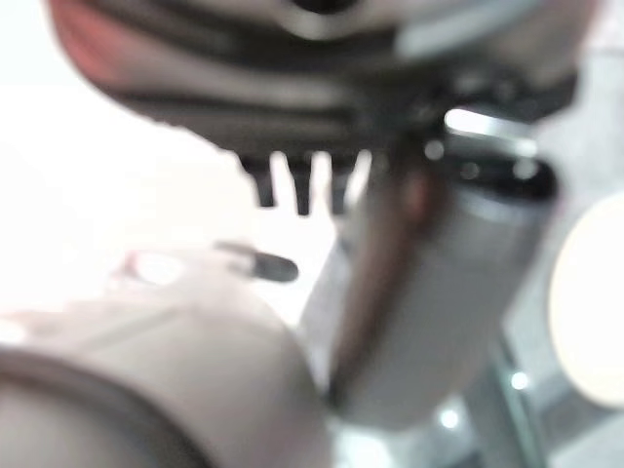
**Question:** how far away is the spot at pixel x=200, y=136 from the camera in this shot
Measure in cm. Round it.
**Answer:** 7

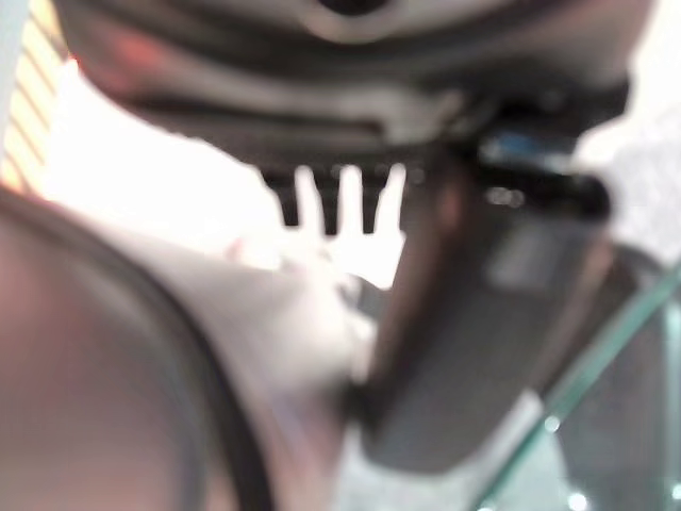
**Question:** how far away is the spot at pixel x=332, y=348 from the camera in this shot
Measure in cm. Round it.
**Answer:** 9

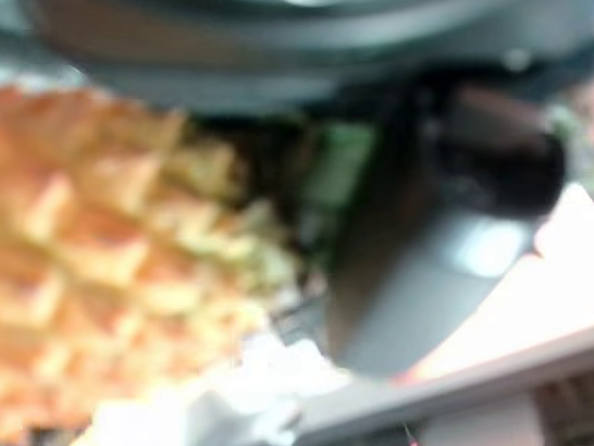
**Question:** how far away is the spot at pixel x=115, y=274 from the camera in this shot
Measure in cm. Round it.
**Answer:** 7

